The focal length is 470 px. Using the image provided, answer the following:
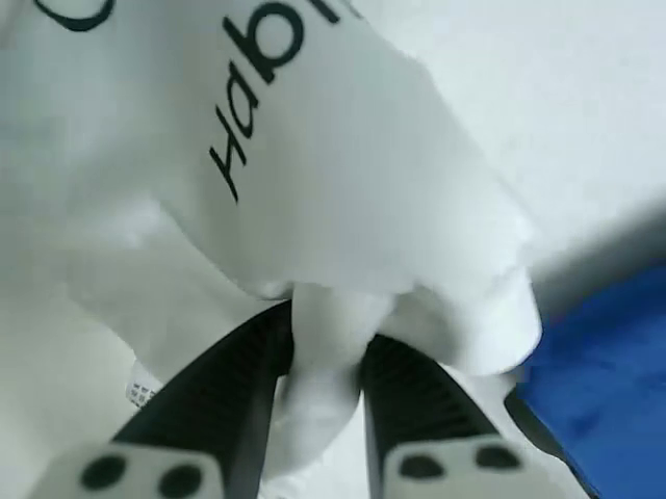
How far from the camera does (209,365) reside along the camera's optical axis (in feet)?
0.339

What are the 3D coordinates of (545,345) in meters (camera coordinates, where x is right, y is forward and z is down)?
(0.082, 0.178, 0.038)

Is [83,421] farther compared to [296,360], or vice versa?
[83,421]

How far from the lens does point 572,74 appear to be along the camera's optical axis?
15.8 centimetres

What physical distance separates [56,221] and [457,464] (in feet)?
0.547

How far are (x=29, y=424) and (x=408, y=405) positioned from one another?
8.92 inches

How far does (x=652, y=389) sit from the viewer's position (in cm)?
16.6

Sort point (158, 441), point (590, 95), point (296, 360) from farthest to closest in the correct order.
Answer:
1. point (590, 95)
2. point (296, 360)
3. point (158, 441)

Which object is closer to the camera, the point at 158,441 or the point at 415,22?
the point at 158,441

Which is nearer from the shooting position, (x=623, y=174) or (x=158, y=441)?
(x=158, y=441)

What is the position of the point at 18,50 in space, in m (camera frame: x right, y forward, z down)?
(-0.102, 0.156, -0.064)

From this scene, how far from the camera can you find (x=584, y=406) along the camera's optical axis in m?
0.170

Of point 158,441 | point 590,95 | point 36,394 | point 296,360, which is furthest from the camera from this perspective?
point 36,394

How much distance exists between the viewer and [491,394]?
0.218 metres

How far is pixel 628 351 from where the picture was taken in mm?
165

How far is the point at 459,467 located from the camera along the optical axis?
75 mm

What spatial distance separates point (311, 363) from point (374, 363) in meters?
0.019

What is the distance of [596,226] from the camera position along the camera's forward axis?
0.181 meters

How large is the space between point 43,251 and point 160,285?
5.3 centimetres

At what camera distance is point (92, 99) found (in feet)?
0.523

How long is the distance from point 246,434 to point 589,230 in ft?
0.510

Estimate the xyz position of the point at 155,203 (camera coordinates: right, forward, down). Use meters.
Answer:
(-0.063, 0.172, -0.015)

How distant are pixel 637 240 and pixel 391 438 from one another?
14.9 cm
